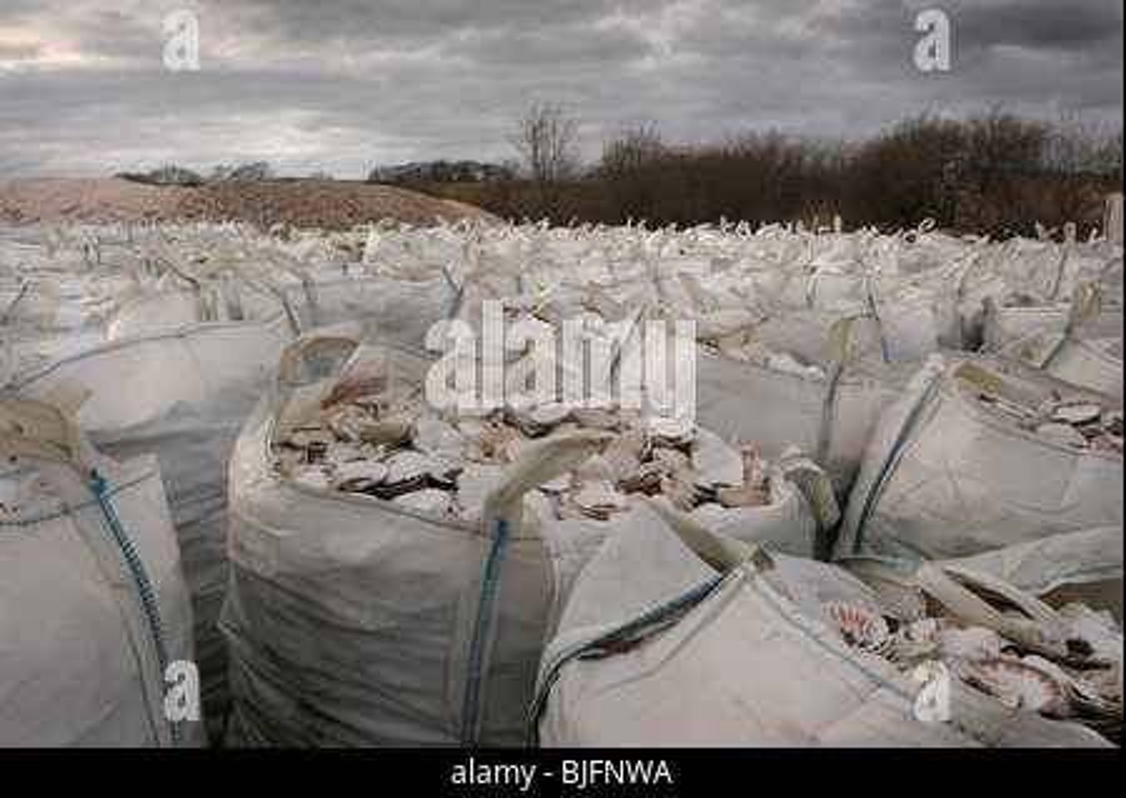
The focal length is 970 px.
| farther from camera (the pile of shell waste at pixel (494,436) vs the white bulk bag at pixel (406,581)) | The pile of shell waste |
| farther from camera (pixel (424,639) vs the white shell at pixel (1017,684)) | Pixel (424,639) |
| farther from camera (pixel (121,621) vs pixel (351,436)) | Pixel (351,436) |
